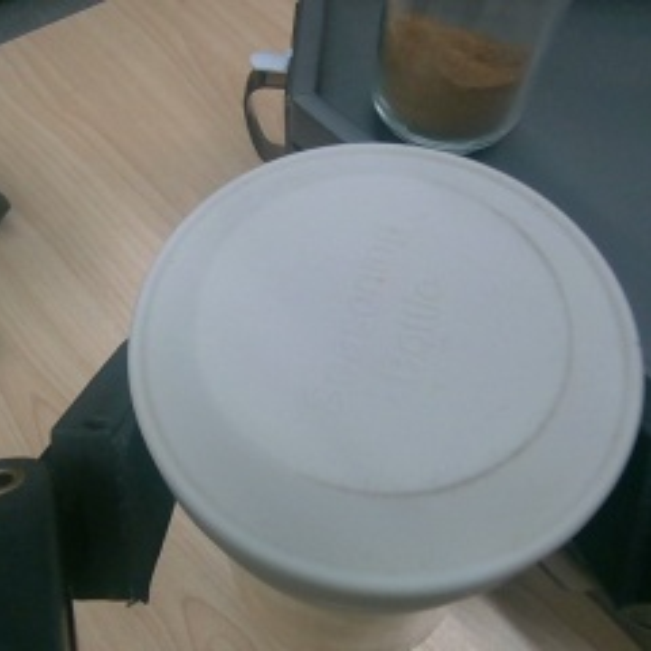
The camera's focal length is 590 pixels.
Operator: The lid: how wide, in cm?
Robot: About 6.2 cm.
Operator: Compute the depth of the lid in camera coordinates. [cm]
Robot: About 7.2 cm.
